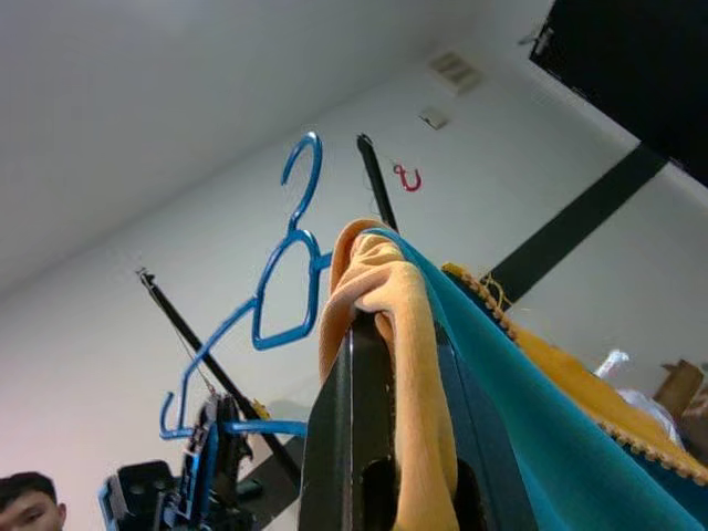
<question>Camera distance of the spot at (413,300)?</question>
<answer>79 mm</answer>
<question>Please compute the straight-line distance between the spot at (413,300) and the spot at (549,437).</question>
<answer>52 mm</answer>
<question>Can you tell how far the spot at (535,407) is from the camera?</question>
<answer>103 mm</answer>
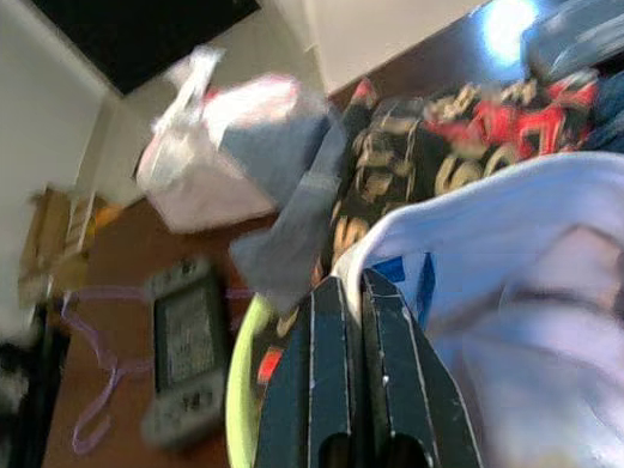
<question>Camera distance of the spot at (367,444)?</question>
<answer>70 mm</answer>
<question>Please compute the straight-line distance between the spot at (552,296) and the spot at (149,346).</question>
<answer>524 mm</answer>
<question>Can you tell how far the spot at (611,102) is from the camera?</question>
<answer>309 mm</answer>
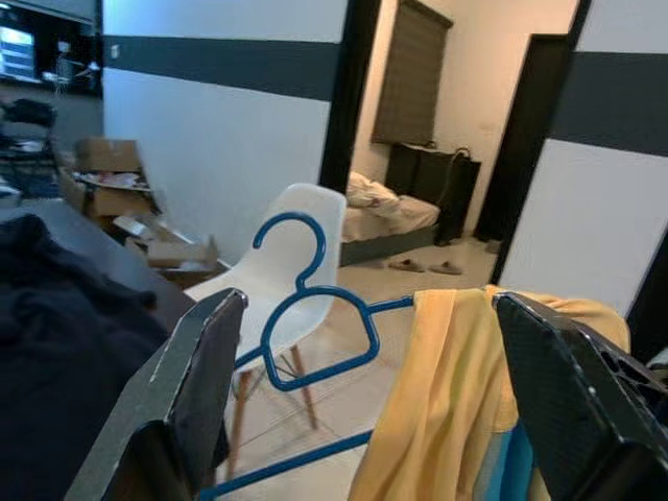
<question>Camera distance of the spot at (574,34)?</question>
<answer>1203 mm</answer>
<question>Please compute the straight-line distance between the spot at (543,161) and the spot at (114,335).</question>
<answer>1225 mm</answer>
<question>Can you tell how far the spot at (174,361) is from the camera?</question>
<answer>76 mm</answer>
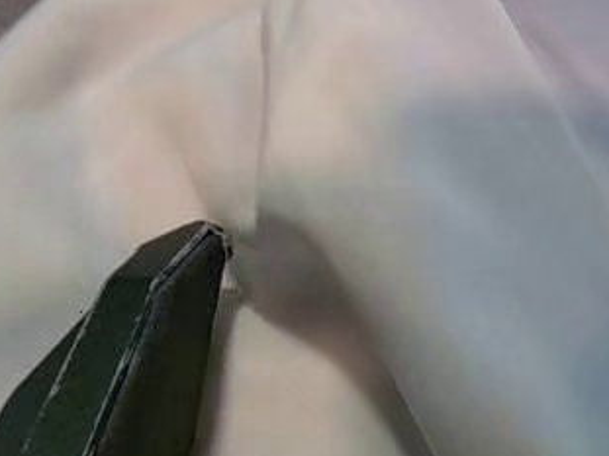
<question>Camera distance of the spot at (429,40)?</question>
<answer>102 mm</answer>
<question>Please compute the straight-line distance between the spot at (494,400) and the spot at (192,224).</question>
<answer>43 mm</answer>
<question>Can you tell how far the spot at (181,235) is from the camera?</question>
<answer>101 mm</answer>
